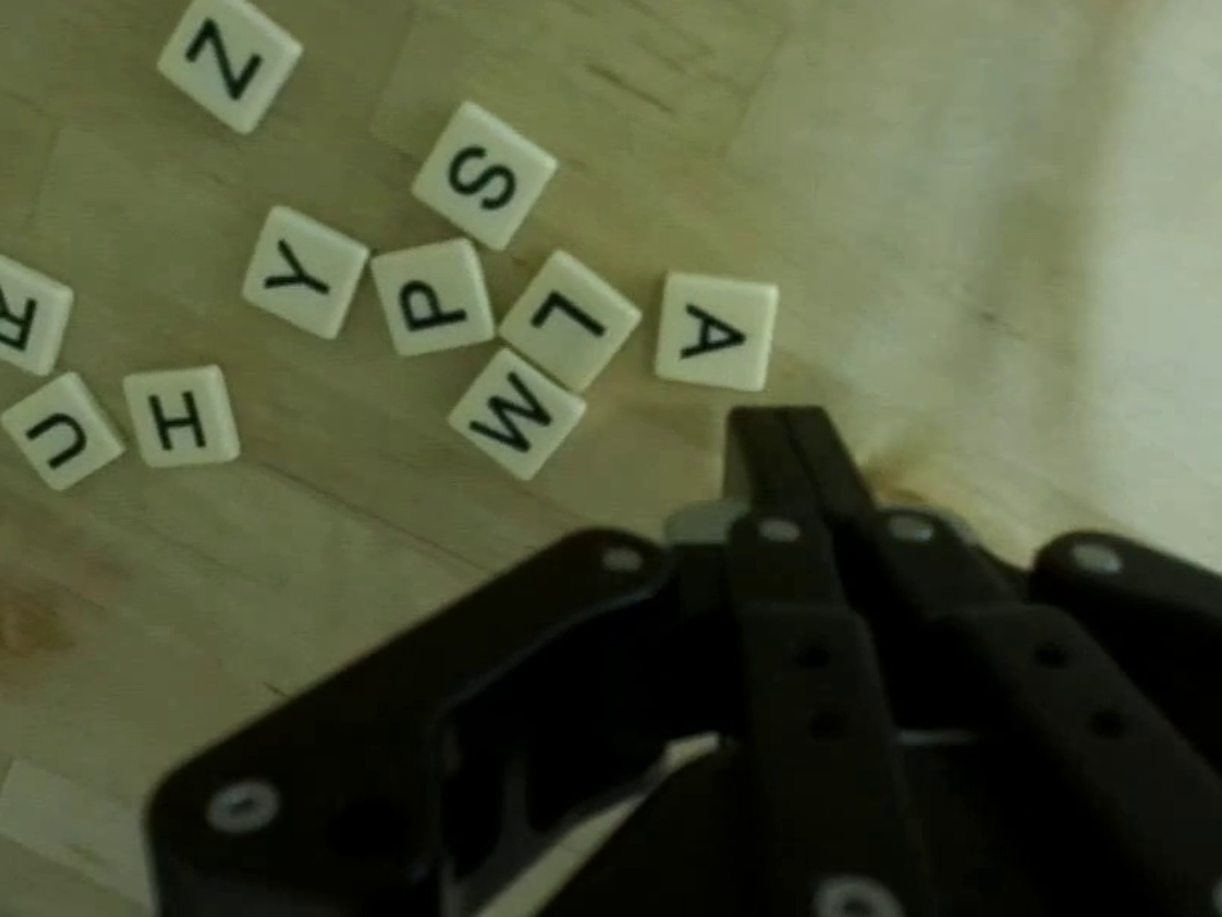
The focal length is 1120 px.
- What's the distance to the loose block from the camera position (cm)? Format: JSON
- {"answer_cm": 19.7}
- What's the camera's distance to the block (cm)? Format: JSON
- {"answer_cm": 19.1}
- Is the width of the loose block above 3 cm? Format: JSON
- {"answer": false}
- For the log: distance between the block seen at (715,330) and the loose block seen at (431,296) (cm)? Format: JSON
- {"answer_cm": 5.0}
